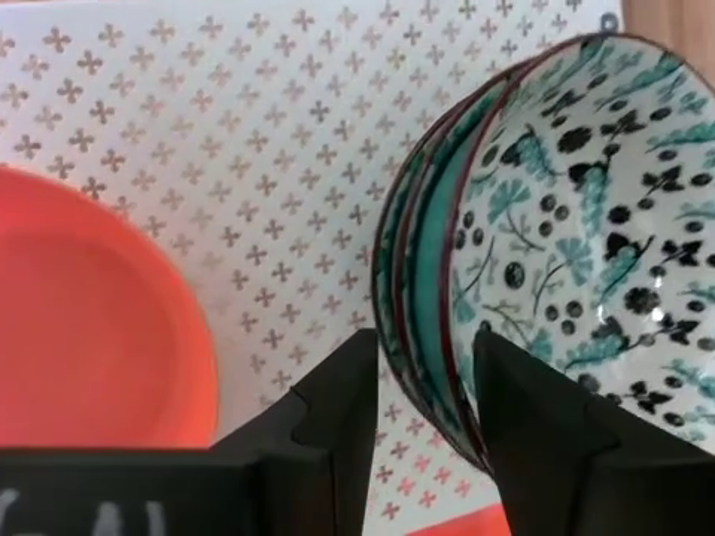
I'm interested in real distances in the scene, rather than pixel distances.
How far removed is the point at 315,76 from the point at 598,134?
9.8cm

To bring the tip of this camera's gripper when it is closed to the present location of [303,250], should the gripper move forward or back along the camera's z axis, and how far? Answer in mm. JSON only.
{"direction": "forward", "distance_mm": 69}

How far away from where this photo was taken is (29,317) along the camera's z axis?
162 mm

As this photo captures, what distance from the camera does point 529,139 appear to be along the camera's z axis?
0.479 ft

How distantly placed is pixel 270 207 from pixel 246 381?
0.207 feet

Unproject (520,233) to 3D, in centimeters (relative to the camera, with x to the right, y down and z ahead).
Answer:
(5.5, -1.2, 16.1)

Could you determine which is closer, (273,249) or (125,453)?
(125,453)

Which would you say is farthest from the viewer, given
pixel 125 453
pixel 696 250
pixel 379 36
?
pixel 379 36

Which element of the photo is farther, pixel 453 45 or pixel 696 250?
pixel 453 45

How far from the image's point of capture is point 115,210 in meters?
0.163

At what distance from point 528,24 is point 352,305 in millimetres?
132

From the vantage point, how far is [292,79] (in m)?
0.172

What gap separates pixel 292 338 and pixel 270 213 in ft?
0.151

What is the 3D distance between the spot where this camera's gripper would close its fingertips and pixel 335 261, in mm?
79

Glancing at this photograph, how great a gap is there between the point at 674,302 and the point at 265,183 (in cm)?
14.5

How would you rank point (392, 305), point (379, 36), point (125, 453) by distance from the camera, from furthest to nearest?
point (379, 36), point (392, 305), point (125, 453)

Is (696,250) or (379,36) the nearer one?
(696,250)

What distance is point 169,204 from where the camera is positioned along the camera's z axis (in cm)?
16.7

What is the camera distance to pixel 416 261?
112 mm

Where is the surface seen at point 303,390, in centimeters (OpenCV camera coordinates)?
(-0.8, 1.9, 7.5)

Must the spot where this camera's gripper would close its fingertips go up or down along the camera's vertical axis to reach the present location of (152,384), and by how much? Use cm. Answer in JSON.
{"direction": "down", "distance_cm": 2.0}

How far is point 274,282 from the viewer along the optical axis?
176mm

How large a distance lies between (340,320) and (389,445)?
0.055 meters

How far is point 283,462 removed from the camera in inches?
1.47

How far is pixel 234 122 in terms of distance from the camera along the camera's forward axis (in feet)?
0.556

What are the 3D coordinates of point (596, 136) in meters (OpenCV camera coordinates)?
(0.076, -0.042, 0.148)

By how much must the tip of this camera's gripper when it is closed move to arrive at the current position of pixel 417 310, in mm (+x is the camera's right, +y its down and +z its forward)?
(-4, -10, 4)
